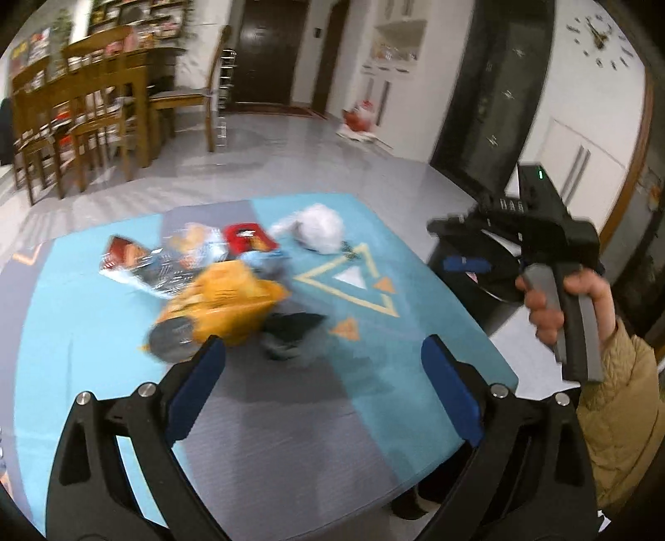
Q: quick q: the yellow bag located at (225, 304) under 40 cm from the cam? Format: JSON
A: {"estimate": true}
Q: Give me the depth of the dining table located at (141, 104). Measure in centimetres. Format: JSON
A: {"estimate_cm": 94.0}
Q: I'd like the distance from the camera to the blue mat-covered table located at (374, 358). Measure in centimetres. Format: JSON
A: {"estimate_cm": 27.0}
Q: what depth is the crumpled white bag located at (320, 229) at
Measure in centimetres. Format: JSON
A: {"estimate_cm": 35.2}
Q: Which is further off, point (375, 112) or the grey tiled floor located at (291, 158)? Format: JSON
A: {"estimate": "point (375, 112)"}
Q: Which is farther from the spot the photo was taken from, the red packet located at (247, 238) or point (409, 74)? Format: JSON
A: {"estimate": "point (409, 74)"}
Q: please estimate depth for point (392, 169)
Measure in centimetres. Format: JSON
A: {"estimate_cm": 181.0}
Q: How far does the blue mat-covered table located at (374, 358) sit from the red packet located at (247, 238), in centimetres? Format: JSON
A: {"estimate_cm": 20.9}
